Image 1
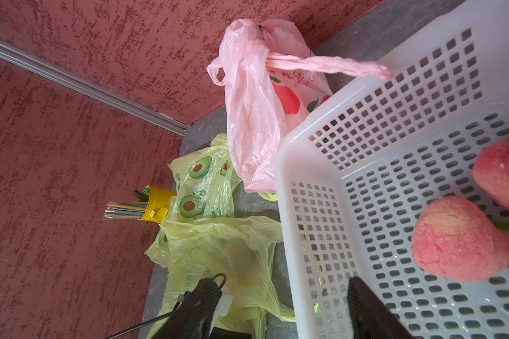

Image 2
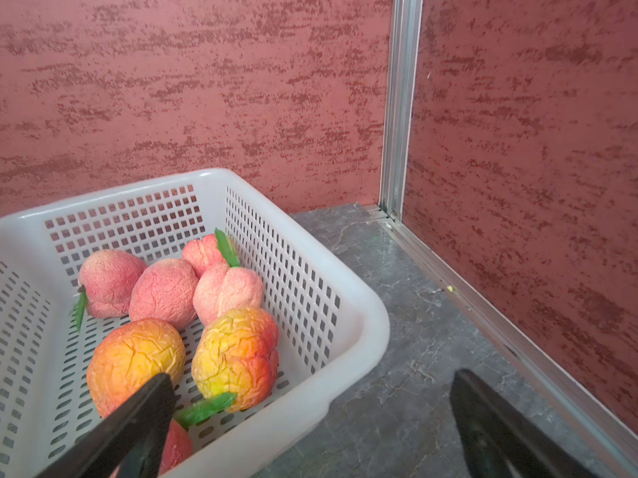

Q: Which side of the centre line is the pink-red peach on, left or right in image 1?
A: right
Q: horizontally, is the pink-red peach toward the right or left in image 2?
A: left
